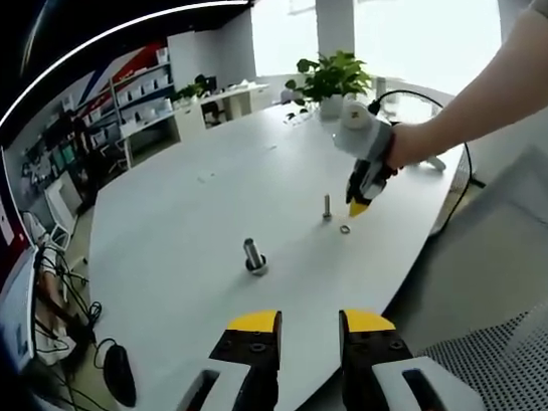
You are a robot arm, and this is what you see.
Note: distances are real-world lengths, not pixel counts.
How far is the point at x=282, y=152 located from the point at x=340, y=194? It comes to 30.9 centimetres.
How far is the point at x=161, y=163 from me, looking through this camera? 86.5 centimetres from the camera.
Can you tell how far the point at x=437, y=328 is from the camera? It's about 16.6 centimetres away.
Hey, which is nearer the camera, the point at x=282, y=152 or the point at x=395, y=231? The point at x=395, y=231, I think.
